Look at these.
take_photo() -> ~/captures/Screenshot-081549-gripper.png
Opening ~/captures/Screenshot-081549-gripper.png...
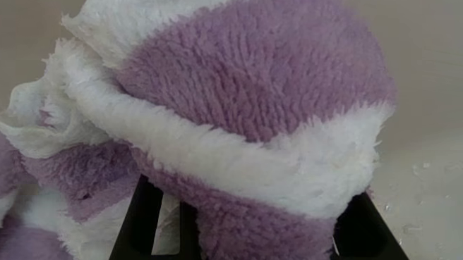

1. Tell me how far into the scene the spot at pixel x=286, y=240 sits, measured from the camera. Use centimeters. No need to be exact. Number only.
9
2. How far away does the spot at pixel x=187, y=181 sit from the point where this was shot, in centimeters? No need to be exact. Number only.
9
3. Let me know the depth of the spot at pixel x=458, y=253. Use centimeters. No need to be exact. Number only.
22
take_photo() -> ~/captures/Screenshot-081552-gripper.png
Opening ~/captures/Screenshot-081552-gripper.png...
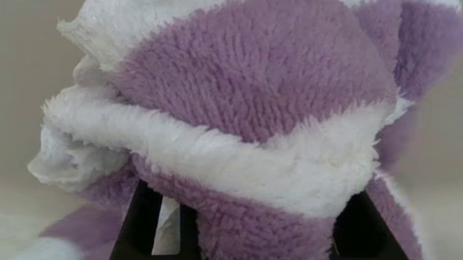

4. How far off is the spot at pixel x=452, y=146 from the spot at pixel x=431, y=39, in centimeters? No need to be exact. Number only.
10
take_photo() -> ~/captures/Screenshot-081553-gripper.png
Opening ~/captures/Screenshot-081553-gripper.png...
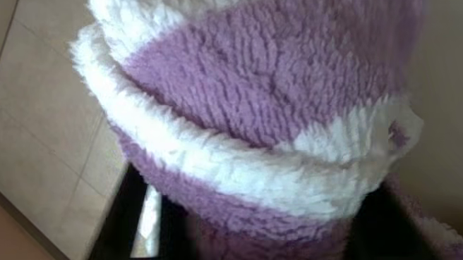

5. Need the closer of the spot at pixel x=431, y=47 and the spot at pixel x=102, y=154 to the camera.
spot at pixel x=431, y=47
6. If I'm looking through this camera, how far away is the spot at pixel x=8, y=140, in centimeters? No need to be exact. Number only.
149
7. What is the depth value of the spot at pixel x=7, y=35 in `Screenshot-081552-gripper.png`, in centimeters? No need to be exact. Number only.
16
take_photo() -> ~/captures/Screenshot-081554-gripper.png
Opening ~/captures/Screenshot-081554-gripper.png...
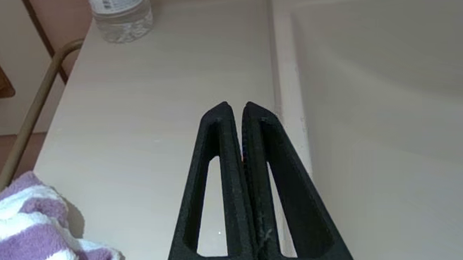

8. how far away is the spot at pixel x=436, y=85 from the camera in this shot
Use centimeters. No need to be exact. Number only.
47
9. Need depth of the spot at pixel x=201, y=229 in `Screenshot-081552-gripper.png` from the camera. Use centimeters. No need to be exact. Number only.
9
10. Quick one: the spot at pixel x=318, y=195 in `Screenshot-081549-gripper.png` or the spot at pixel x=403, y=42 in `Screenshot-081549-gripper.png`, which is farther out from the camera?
spot at pixel x=403, y=42 in `Screenshot-081549-gripper.png`
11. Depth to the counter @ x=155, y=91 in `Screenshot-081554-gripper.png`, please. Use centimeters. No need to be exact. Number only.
46
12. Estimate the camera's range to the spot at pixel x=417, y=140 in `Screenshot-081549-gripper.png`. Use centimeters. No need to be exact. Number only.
24
